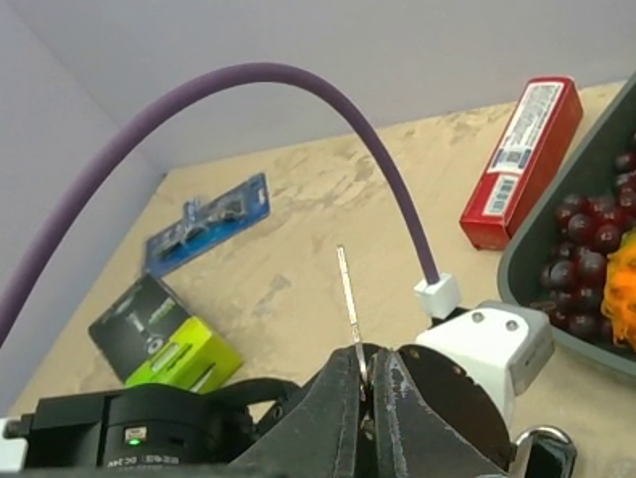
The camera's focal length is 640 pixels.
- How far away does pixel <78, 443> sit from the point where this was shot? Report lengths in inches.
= 8.9
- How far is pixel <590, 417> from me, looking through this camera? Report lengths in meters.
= 0.413
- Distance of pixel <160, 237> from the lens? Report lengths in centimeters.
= 90.1
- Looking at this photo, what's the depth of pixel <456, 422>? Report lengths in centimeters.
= 20.6
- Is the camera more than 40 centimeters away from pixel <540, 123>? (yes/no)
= yes
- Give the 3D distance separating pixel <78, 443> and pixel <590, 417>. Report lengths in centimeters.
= 33.4
